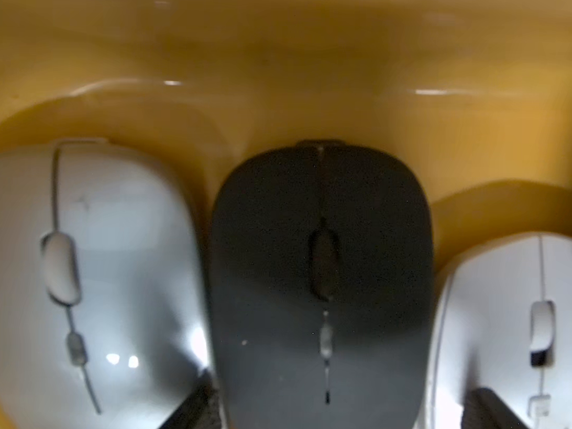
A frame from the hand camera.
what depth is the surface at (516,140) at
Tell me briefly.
Looks like 8.1 cm.
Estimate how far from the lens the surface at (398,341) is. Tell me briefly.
Approximately 8.4 cm.
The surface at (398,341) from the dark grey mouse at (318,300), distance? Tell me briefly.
It's about 2.4 cm.
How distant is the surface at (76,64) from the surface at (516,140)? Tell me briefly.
Somewhere around 10.3 cm.
